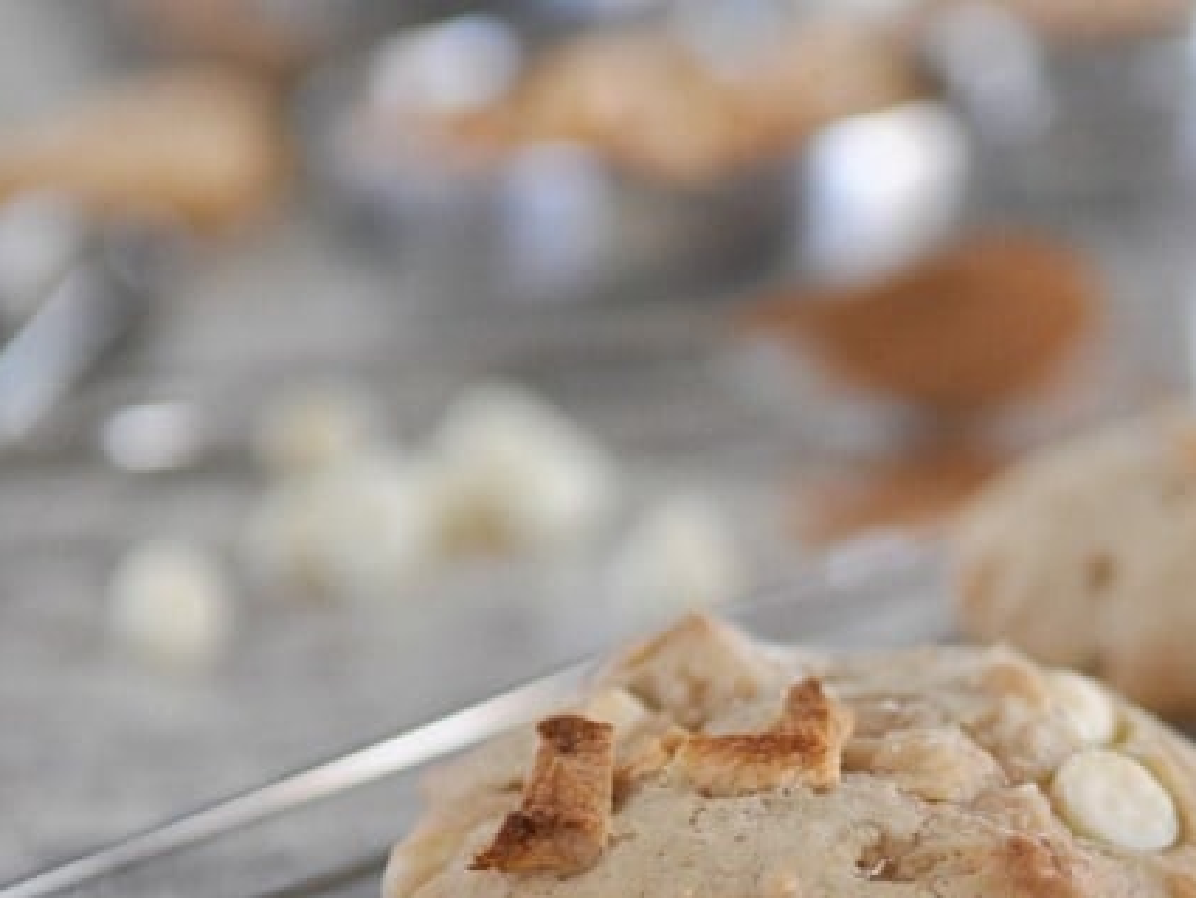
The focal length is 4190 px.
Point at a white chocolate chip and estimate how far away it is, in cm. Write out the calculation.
Pixel: (676, 561)
Edge pixels: (612, 601), (730, 530)
Apparent size = √((730 − 612)² + (601 − 530)²) = 138 px
Physical size ≈ 1.3 cm
Depth = focal length × physical size / apparent size = 4190 × 1.3 / 138 = 39.5 cm
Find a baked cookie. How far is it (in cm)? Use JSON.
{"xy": [831, 879], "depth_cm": 27.7}
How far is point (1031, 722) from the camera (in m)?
0.294
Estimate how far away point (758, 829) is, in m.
0.281
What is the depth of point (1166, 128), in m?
0.541
